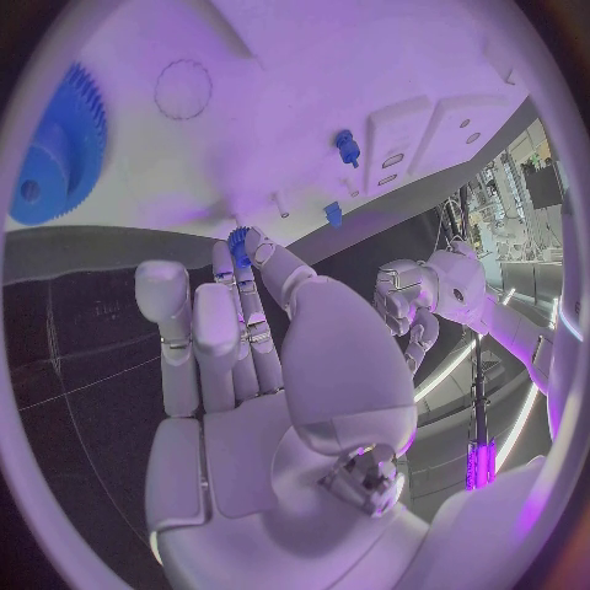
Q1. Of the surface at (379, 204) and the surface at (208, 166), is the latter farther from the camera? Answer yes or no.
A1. No

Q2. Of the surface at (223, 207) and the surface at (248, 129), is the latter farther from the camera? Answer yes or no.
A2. No

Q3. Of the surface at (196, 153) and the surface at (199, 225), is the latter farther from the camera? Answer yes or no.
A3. Yes

